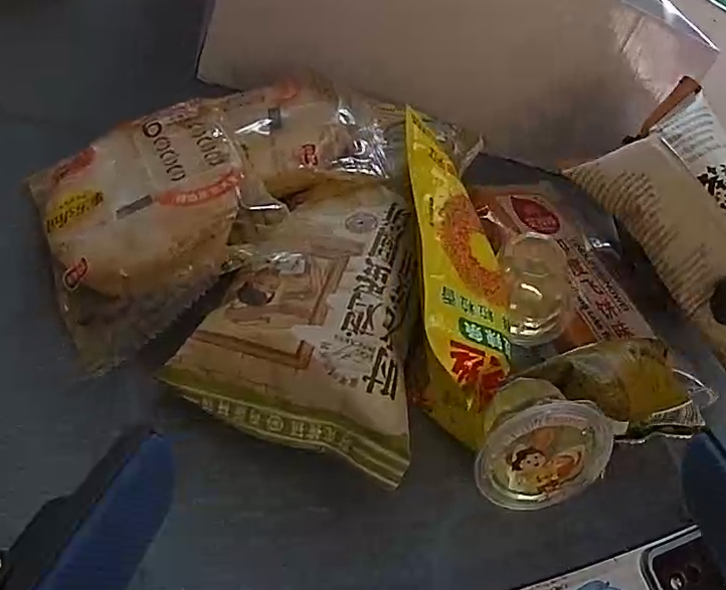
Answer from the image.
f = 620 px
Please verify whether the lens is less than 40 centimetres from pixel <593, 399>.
Yes

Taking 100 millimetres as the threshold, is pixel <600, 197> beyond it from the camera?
Yes

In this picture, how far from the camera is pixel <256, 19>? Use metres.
Approximately 0.282 metres

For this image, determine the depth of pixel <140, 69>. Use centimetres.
Approximately 29.6 centimetres

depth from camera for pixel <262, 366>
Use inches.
Approximately 7.0 inches

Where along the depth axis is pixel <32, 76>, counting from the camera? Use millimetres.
Approximately 264 millimetres

